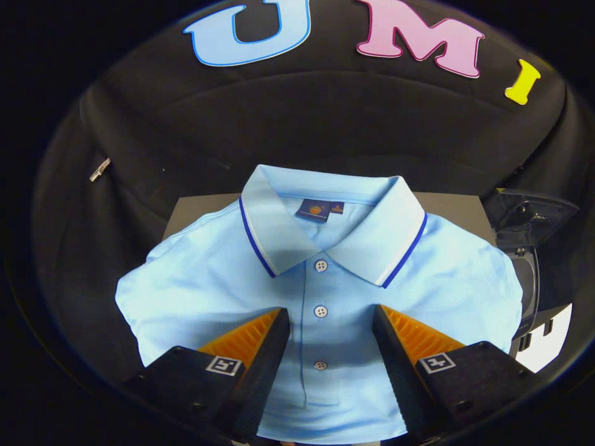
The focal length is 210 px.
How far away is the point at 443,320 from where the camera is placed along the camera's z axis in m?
0.11

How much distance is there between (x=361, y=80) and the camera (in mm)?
379

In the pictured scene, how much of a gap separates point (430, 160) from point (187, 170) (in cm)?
89.4

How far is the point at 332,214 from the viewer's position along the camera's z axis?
197mm

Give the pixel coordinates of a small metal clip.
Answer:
(100,169)

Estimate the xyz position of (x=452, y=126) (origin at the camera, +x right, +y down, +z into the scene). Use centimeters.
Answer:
(47.0, -37.0, 44.4)

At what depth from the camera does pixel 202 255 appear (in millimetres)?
180

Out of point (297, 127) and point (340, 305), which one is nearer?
point (340, 305)

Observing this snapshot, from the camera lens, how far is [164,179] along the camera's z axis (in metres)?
0.71

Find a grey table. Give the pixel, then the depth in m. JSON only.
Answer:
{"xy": [202, 207], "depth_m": 0.240}

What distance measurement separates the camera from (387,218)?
0.16 meters

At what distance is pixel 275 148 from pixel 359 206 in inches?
19.61

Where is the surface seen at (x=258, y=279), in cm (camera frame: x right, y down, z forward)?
(-3.4, 5.4, 16.6)

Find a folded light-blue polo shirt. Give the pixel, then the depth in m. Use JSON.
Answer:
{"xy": [327, 292], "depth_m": 0.148}

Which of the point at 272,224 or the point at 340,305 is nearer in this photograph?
the point at 340,305

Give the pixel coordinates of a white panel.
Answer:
[544, 345]

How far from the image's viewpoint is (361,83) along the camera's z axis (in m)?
0.39

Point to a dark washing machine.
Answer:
(528, 261)

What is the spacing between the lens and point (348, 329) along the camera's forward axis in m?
0.13

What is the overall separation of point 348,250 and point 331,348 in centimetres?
9.0

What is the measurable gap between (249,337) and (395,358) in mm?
81

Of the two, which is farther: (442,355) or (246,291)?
(246,291)
